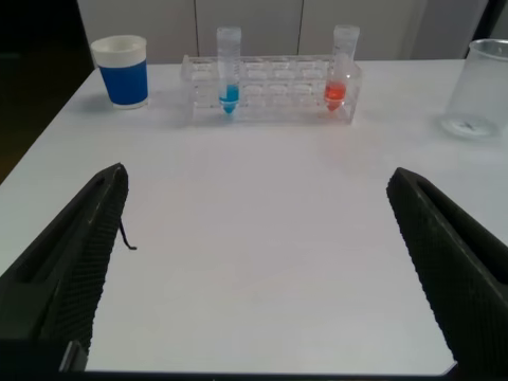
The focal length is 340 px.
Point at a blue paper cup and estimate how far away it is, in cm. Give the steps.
Pixel: (120, 51)
Edges: (118, 36), (121, 108)
Apparent span = √((121 - 118)² + (108 - 36)²) = 72 px
Real span ≈ 10.6 cm
Depth = focal length × real span / apparent span = 340 × 10.6 / 72 = 50.1 cm
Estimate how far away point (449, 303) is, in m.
0.084
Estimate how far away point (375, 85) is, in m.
0.573
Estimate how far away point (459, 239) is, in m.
0.084
